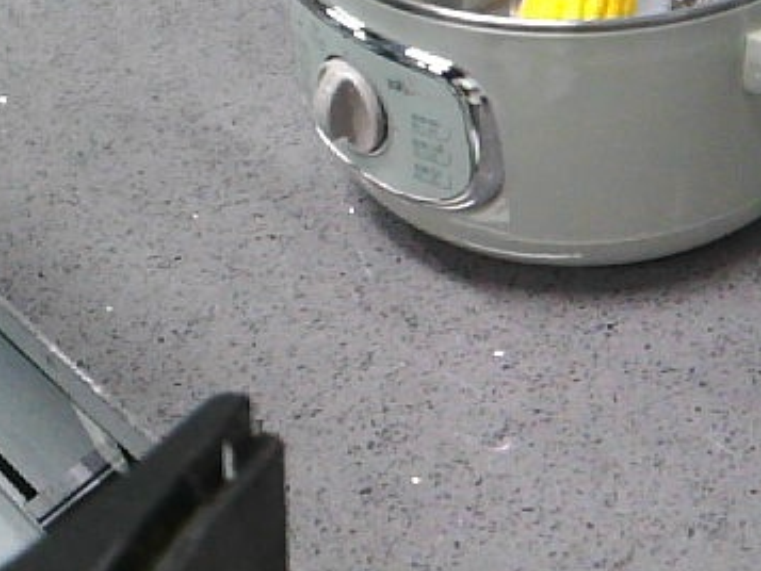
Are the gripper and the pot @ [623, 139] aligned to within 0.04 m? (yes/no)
no
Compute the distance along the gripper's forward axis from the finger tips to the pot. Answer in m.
0.261 m or so.
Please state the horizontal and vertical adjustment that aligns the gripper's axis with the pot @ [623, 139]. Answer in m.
The gripper should go 0.034 m right and 0.051 m down.
